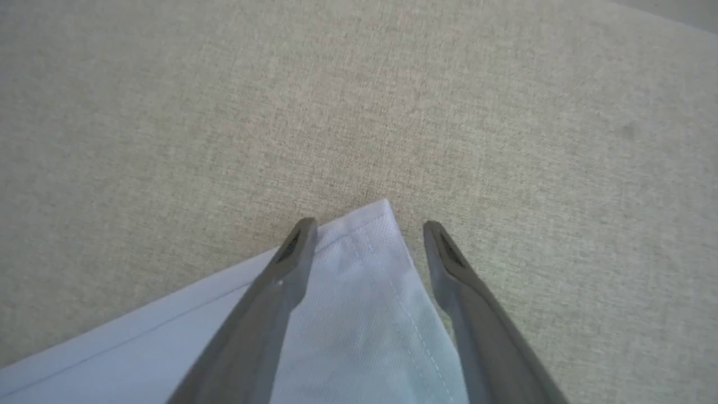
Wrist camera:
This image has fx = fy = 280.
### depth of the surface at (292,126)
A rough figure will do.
The distance between the lens and the surface at (292,126) is 12 cm.

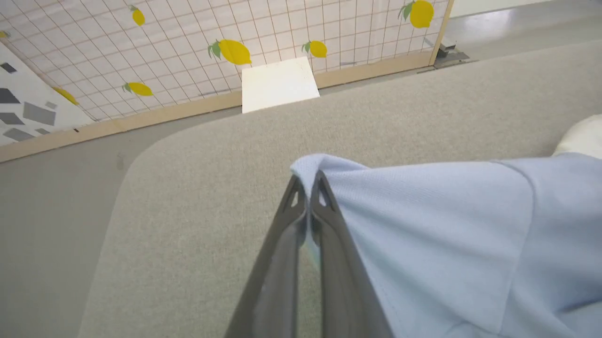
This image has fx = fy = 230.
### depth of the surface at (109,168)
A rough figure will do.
The distance between the lens and the surface at (109,168) is 80 cm.

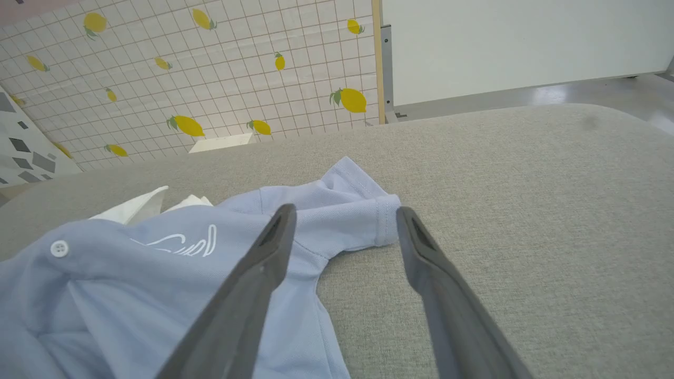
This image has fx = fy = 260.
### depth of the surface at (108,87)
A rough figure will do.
The distance between the lens and the surface at (108,87) is 83 cm.

